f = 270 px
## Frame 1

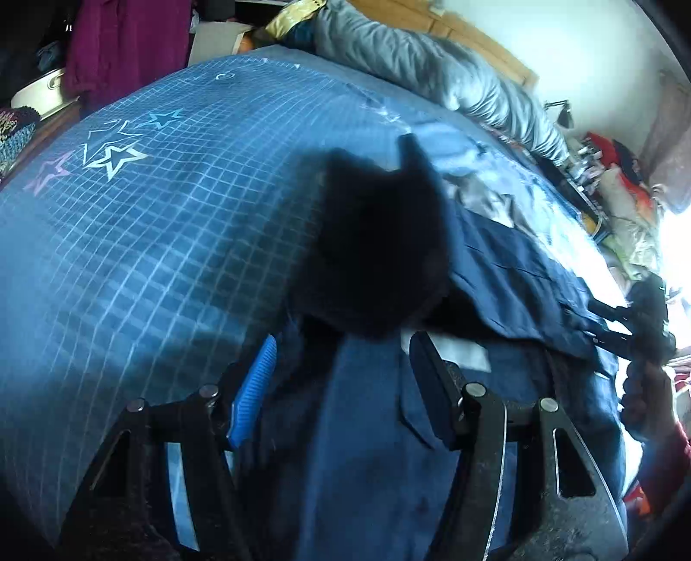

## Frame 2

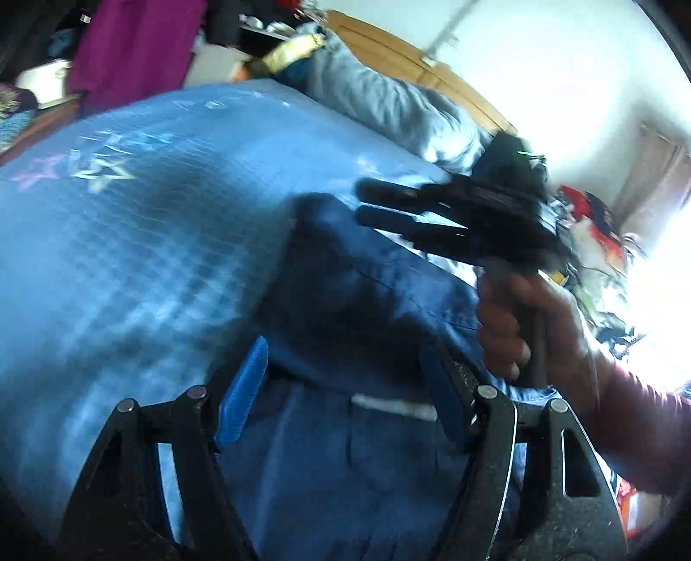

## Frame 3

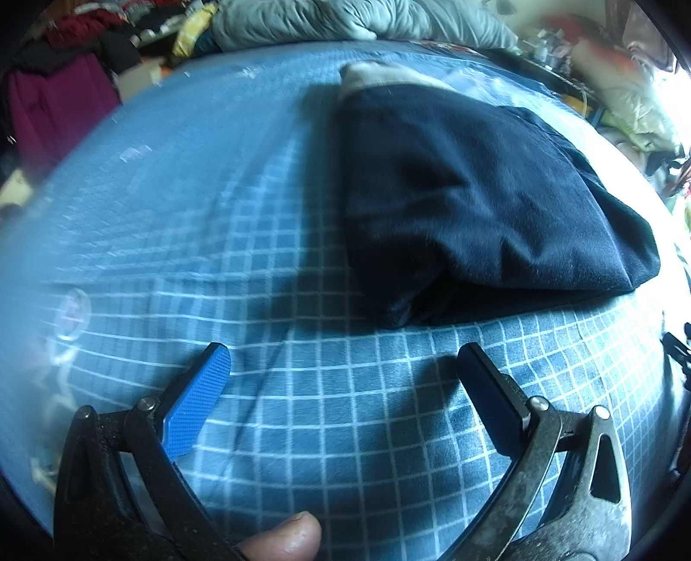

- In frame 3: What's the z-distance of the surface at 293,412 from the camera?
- 11.1cm.
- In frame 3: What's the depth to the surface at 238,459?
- 9.6cm.
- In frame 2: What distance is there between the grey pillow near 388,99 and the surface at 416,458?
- 106.3cm.
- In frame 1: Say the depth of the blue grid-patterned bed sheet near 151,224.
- 16.4cm.
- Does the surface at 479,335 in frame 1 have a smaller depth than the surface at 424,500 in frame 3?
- No.
